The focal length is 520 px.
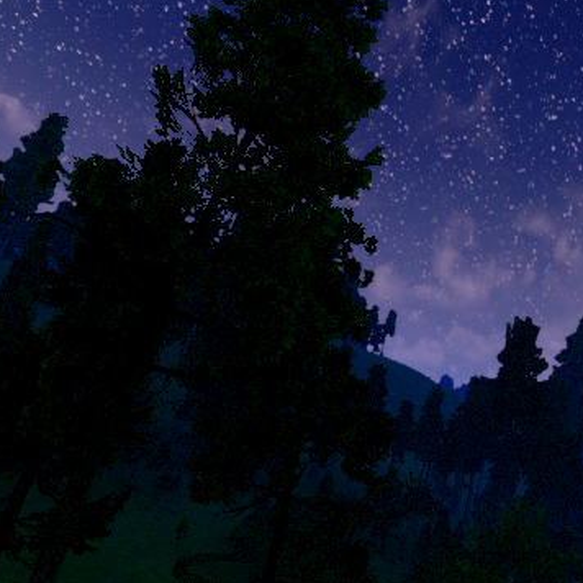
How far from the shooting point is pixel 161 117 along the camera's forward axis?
21.3 metres

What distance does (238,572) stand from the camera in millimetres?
79400

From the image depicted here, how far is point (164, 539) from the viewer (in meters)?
85.0

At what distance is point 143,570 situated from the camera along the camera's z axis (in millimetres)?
66978

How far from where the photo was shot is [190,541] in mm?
86527

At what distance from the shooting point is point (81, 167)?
25758 millimetres
